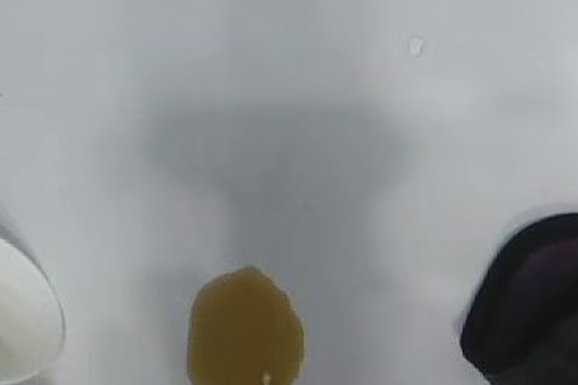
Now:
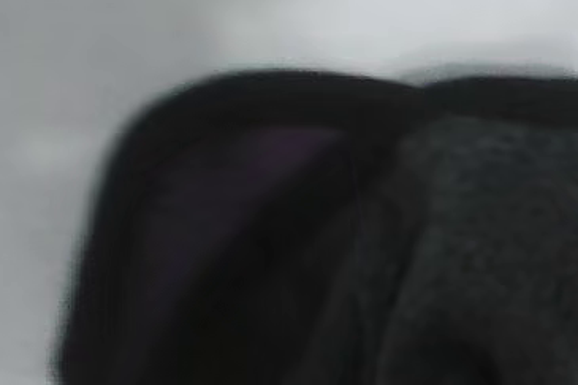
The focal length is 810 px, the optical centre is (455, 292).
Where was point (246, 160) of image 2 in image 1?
[525, 236]
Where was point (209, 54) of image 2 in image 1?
[510, 186]
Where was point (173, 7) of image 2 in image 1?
[494, 164]
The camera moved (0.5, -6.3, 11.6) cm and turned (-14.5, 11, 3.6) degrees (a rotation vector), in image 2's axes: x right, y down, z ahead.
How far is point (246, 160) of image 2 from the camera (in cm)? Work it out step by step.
Same point in image 1: (525, 236)
Lens distortion: small
With the camera's turn undone = (525, 236) rotated by (14.5, -11, -3.6) degrees = (357, 21)
Parallax in y = 21 - 160 = -139 px
Pixels from centre = 21 - 292 = -271 px
Depth = (focal length · move down - pixels from centre · move ahead) / parallax = (810 · (-6.3) - (-271) · 11.6) / (-139) = (-5103 - (-3143.6)) / (-139) = -1959.4 / (-139) = 14.1 cm
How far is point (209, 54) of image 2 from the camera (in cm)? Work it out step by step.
Same point in image 1: (510, 186)
Lens distortion: small
With the camera's turn undone = (510, 186) rotated by (14.5, -11, -3.6) degrees = (337, -35)
Parallax in x = 337 - 209 = 128 px
Pixels from centre = 337 - 455 = -118 px
Depth = (focal length · move right - pixels from centre · move ahead) / parallax = (810 · 0.5 - (-118) · 11.6) / 128 = (405 - (-1368.8)) / 128 = 1773.8 / 128 = 13.9 cm
